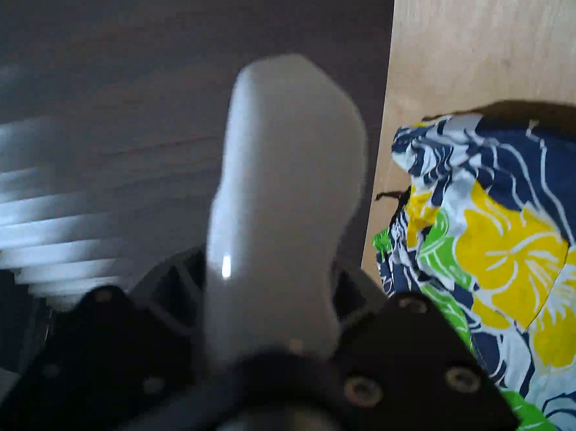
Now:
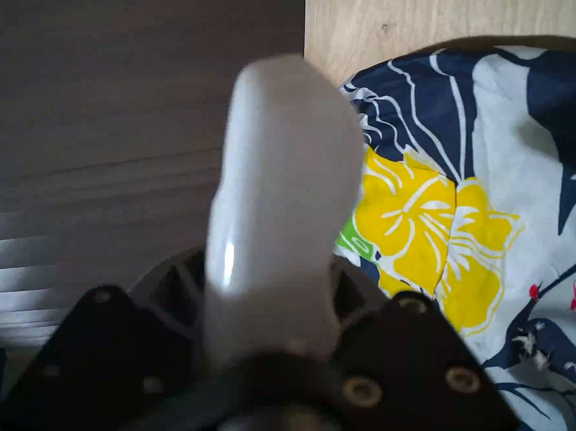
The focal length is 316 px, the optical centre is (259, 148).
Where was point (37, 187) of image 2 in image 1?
[103, 168]
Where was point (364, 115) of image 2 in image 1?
[478, 155]
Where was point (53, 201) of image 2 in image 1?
[119, 181]
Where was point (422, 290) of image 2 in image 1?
[515, 323]
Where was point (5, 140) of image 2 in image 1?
[70, 126]
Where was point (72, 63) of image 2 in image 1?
[131, 50]
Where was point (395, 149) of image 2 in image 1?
[511, 198]
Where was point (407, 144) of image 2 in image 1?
[529, 201]
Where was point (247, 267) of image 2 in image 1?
moved
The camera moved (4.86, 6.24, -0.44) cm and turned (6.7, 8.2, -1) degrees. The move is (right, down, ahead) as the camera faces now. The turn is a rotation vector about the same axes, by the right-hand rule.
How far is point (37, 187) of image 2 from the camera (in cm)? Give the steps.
In image 1: (103, 168)
Lens distortion: too large to triangulate
Depth by eye ≈ 121.3 cm
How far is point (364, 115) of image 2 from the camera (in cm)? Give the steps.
In image 1: (478, 155)
Lens distortion: too large to triangulate
Depth by eye ≈ 24.9 cm
